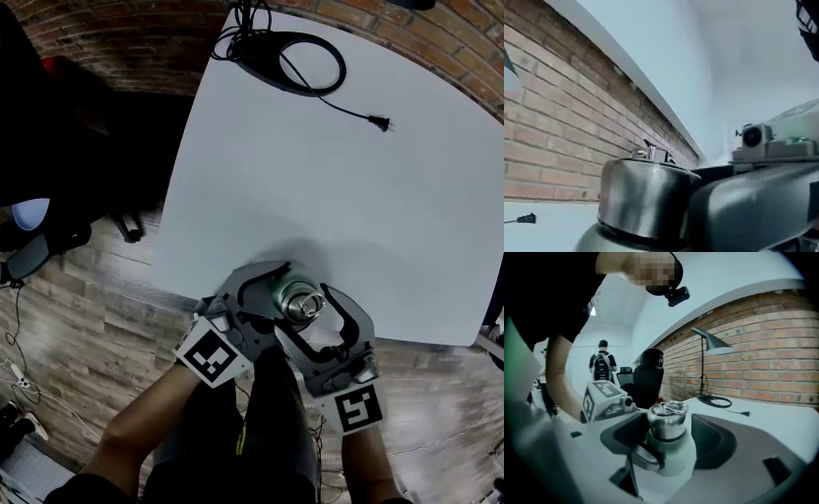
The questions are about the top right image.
Question: What depth would a depth sensor at the camera report for point 713,78? Round it.
Answer: around 3.0 m

Question: How far off is point 780,96 from whoever took this picture? Round it.
Answer: around 2.7 m

Question: Let me know the depth of point 615,144. Round it.
Answer: around 0.9 m

Question: depth from camera for point 713,96
Round it.
Answer: around 3.3 m

Question: Tell me the distance from the viewpoint to point 726,139. Round it.
Answer: around 2.9 m

Question: what depth is point 783,57 at
Round it.
Answer: around 2.7 m

